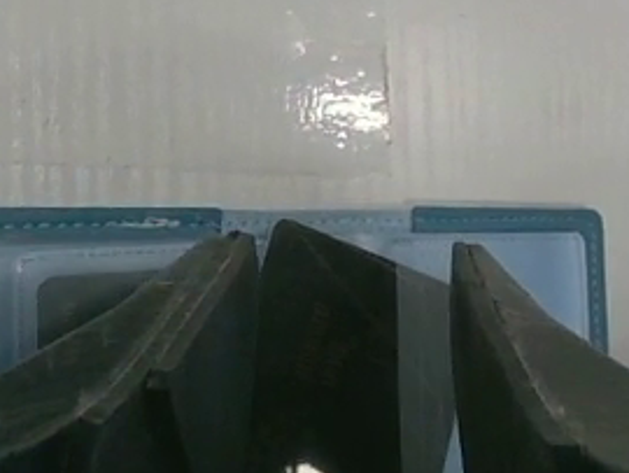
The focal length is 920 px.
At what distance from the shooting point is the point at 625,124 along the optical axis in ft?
0.772

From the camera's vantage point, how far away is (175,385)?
0.318 feet

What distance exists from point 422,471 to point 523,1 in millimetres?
114

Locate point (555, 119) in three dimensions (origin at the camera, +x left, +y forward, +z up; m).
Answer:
(-0.061, 0.225, 0.029)

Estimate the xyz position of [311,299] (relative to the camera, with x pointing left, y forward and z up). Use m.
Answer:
(0.000, 0.182, -0.012)

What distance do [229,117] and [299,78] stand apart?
0.060 ft

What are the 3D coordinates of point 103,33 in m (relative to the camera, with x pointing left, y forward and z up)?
(0.040, 0.173, 0.038)

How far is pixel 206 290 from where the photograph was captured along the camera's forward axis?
0.390 ft

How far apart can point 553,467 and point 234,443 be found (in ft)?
0.270

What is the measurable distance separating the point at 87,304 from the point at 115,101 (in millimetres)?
38

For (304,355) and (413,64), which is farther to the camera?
(413,64)

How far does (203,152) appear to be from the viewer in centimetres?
18.2

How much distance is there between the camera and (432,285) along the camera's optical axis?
0.198 meters

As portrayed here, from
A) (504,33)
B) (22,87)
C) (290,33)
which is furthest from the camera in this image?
(504,33)

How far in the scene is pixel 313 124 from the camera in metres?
0.193

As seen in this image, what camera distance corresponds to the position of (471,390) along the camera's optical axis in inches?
4.25

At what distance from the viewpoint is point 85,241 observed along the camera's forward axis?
0.169m

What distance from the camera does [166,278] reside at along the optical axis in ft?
0.410

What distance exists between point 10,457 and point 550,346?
0.186 ft

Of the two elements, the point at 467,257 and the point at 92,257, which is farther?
the point at 92,257

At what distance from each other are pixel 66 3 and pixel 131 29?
0.042 feet

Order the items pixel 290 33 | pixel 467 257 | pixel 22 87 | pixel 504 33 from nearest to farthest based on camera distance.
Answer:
pixel 467 257, pixel 22 87, pixel 290 33, pixel 504 33

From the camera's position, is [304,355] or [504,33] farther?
[504,33]
